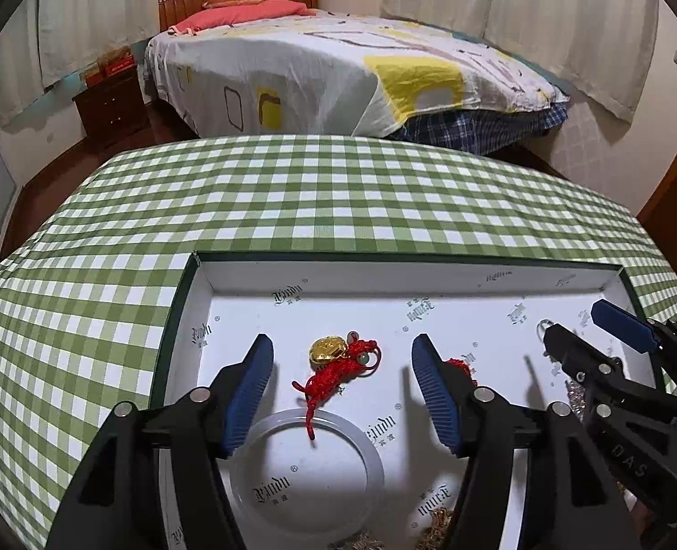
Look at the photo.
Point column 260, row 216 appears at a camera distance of 21 cm.
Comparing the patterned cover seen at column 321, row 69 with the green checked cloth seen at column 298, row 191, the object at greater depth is the patterned cover.
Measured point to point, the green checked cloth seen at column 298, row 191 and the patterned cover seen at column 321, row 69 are 22 cm apart.
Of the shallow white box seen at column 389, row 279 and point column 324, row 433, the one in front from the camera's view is point column 324, row 433.
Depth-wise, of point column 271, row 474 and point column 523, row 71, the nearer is point column 271, row 474.
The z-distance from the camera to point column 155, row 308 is 15 cm.
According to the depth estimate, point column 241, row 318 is 15 cm from the camera.
